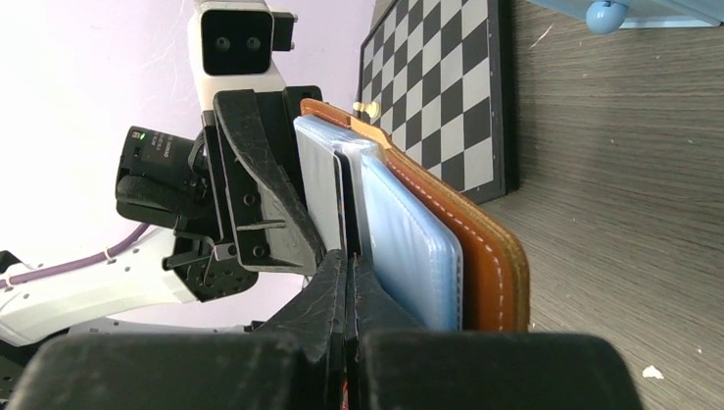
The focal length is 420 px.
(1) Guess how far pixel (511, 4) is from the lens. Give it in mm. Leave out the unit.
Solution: 361
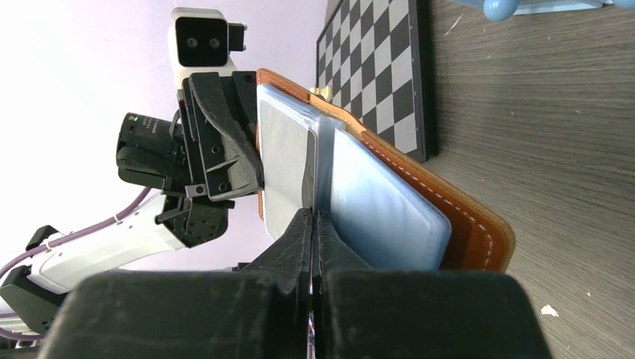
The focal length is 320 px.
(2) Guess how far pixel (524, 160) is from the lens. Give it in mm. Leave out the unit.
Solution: 216
